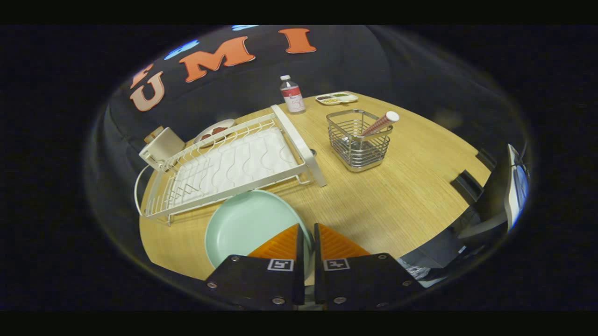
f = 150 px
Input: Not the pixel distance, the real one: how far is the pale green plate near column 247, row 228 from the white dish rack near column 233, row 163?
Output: 0.223 m
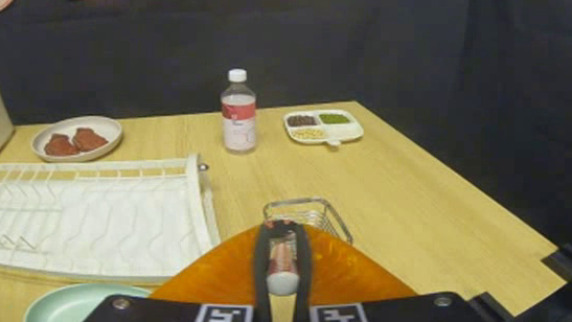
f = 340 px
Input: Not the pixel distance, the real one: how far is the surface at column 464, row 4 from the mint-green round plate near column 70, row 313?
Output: 1.169 m
